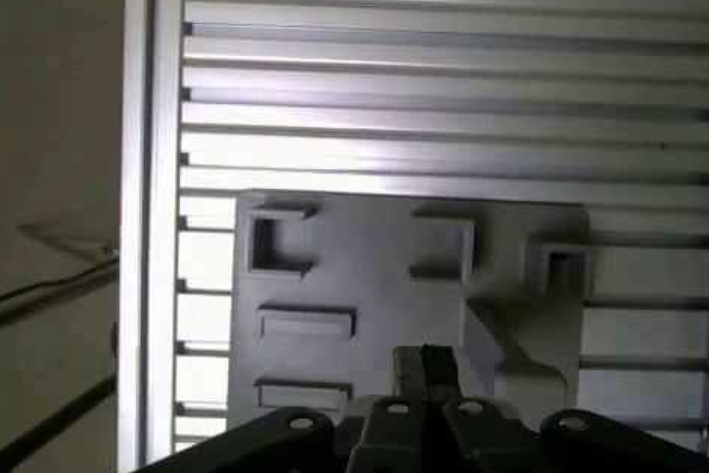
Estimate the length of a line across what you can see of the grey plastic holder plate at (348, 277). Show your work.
Physical span ≈ 21.5 cm
Edges: (233, 307), (581, 322)
Span in the image = sqrt((581 - 233)^2 + (322 - 307)^2) = 348 px
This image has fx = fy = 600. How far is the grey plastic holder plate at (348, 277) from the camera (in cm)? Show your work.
Depth = focal length * physical span / span in the image = 600 * 21.5 / 348 = 37.1 cm
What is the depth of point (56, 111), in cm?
115.8
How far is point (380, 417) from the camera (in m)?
0.119
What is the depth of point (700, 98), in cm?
36.5
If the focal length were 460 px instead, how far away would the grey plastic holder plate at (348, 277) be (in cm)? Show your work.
Depth = focal length * physical span / span in the image = 460 * 21.5 / 348 = 28.4 cm
